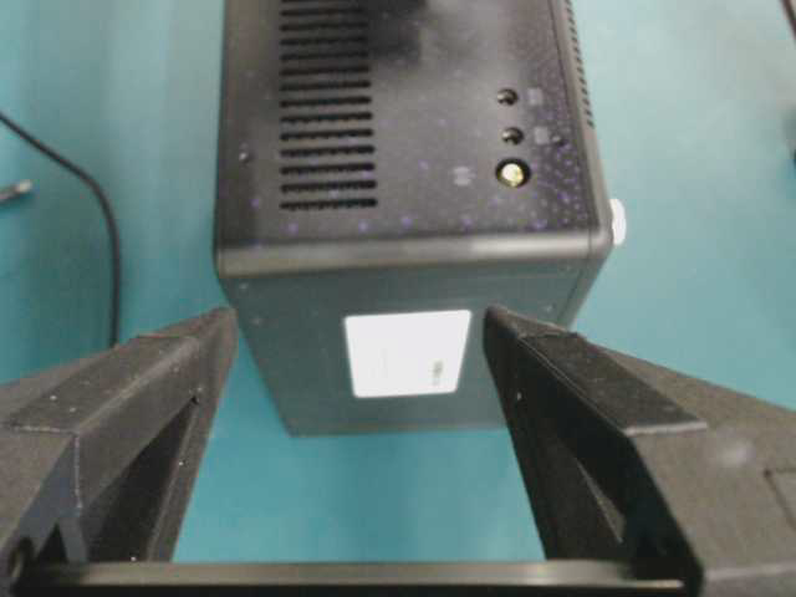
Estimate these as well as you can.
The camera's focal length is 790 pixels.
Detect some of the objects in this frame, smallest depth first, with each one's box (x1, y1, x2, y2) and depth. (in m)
- black metal box: [216, 0, 612, 434]; 0.246 m
- black cable: [0, 112, 121, 347]; 0.477 m

